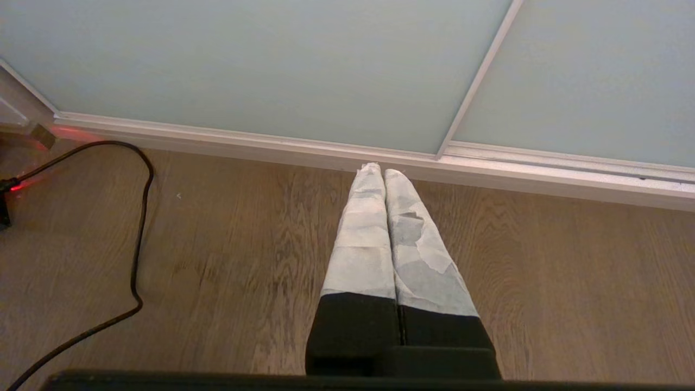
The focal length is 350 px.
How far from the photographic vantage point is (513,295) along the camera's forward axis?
0.690 m

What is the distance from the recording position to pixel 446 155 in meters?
0.711

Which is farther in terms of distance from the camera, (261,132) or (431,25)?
(261,132)

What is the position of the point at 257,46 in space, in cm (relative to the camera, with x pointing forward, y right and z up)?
(50.9, -13.4, 21.8)

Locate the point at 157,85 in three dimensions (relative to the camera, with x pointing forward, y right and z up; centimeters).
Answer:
(61.4, -33.9, 19.5)

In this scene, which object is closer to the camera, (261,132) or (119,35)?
(119,35)

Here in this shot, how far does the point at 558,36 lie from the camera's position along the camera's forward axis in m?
0.438

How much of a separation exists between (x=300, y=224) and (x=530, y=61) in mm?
495

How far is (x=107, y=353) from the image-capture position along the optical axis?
0.613 metres

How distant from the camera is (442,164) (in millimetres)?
731

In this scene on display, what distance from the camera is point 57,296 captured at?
64.7 cm

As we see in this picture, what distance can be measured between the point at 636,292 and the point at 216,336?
0.847 meters

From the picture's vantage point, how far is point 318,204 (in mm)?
744

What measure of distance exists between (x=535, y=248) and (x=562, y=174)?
168mm

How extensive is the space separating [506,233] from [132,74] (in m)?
0.781

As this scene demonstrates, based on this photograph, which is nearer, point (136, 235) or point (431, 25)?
point (431, 25)

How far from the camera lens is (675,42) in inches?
17.02

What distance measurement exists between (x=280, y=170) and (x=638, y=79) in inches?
25.32

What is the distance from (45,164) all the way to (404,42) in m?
0.802

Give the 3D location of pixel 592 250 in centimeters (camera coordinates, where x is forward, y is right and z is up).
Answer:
(74.5, 52.9, -11.9)

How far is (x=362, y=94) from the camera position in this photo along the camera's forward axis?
57.9 centimetres
